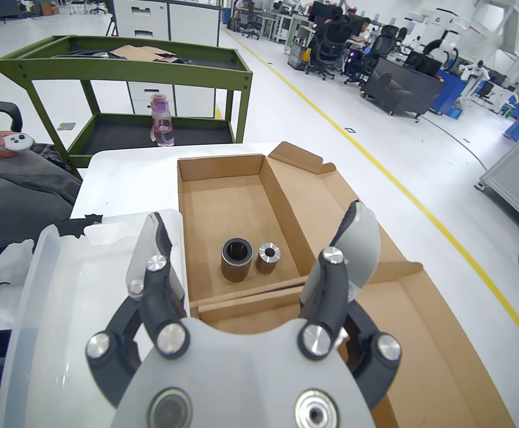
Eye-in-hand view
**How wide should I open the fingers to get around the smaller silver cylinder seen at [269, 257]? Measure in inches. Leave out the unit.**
1.5

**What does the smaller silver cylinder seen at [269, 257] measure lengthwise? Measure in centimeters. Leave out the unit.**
6.1

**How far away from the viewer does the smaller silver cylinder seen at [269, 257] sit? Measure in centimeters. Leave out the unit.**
33.6

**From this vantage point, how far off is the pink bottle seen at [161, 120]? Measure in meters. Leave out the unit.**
0.801

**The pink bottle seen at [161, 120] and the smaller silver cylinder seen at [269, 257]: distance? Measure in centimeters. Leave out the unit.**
76.6

